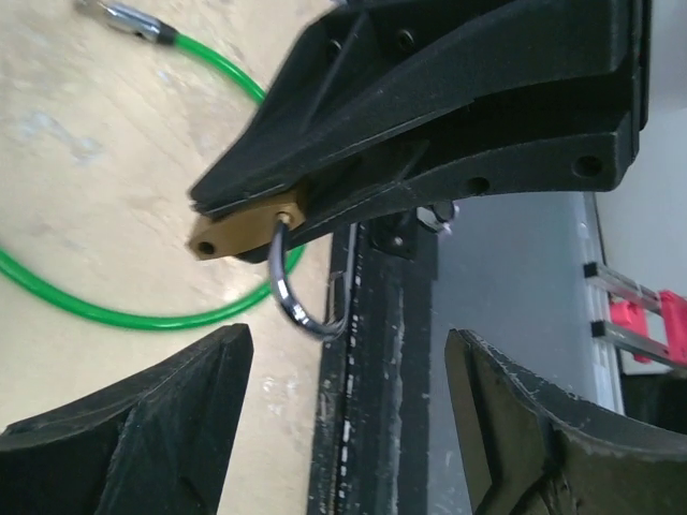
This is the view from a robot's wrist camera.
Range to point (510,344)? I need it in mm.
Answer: It's about 645 mm away.
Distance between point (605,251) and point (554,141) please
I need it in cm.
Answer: Somewhere around 286.2 cm.
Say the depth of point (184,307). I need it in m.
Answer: It's roughly 0.403 m from the lens.
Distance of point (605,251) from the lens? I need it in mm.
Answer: 2583 mm from the camera.
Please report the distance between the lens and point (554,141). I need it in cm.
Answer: Close to 12.3 cm.
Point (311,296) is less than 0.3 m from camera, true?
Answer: no
